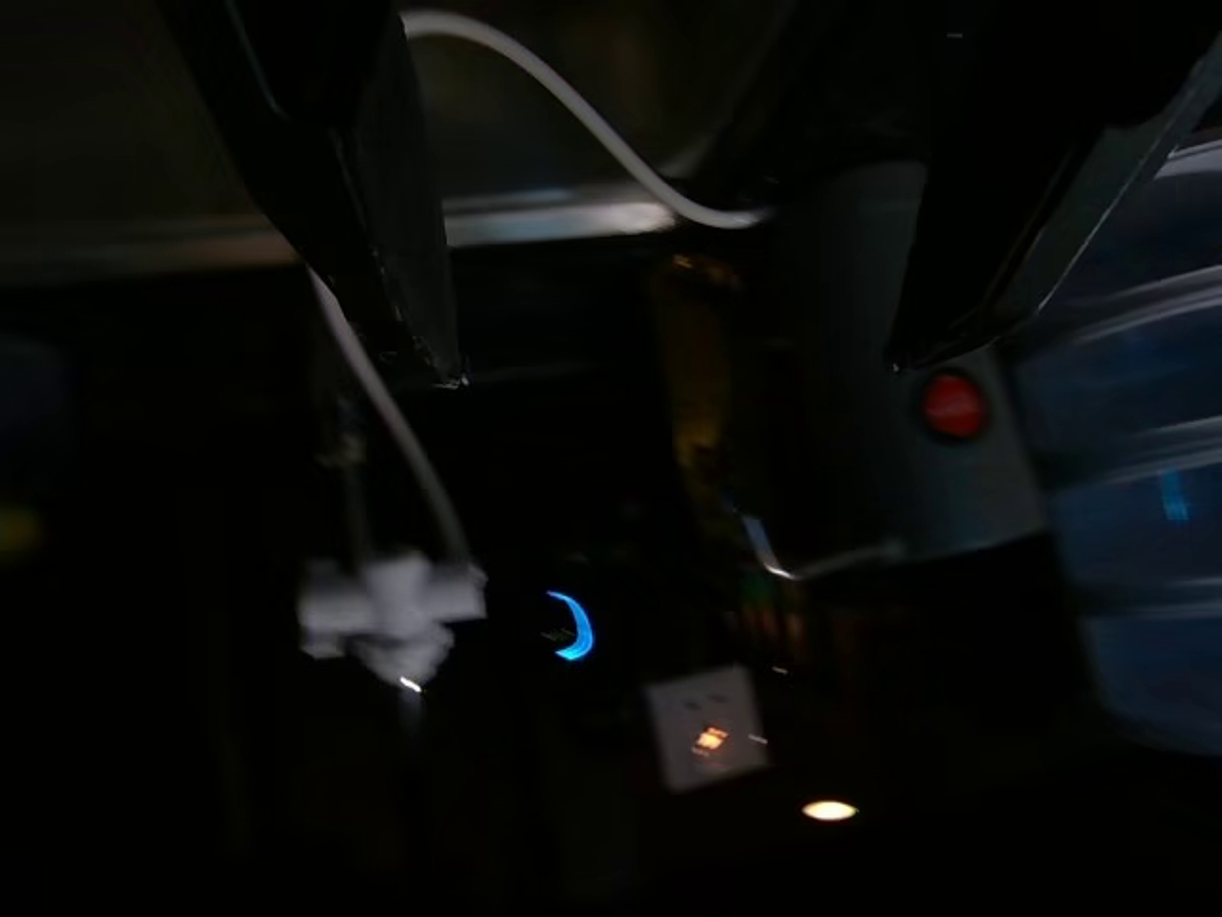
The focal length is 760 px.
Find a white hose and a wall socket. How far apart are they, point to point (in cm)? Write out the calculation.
White hose: at (461, 27), depth: about 46.7 cm
Wall socket: at (707, 717), depth: about 61.2 cm
Difference across the image: about 50.4 cm
Depth difference = 61.2 - 46.7 = 14.5 cm
Distance = sqrt(difference across the image^2 + depth difference^2) = sqrt(50.4^2 + 14.5^2) = 52.4 cm
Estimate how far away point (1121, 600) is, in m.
0.56
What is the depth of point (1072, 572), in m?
0.58
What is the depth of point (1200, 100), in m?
0.06
